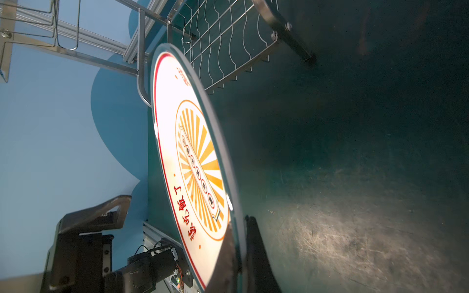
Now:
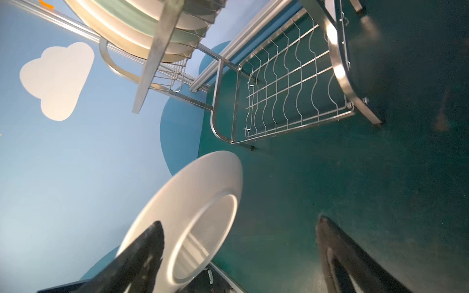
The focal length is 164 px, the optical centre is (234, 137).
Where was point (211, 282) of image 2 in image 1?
[175, 258]
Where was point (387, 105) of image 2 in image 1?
[316, 36]
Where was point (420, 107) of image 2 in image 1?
[344, 32]
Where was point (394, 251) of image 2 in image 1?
[326, 184]
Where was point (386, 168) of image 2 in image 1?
[317, 105]
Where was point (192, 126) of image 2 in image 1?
[131, 102]
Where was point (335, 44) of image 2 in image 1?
out of view
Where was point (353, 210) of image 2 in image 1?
[291, 155]
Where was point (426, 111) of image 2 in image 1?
[350, 36]
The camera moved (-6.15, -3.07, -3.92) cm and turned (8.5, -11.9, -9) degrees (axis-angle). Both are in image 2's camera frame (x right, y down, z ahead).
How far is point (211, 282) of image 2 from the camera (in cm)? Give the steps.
Match in image 1: (175, 258)
Lens distortion: small, but non-square pixels can throw off triangulation
Depth: about 49.3 cm
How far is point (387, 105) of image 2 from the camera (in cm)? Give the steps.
Match in image 1: (316, 36)
Lens distortion: small, but non-square pixels can throw off triangulation
Depth: about 26.7 cm
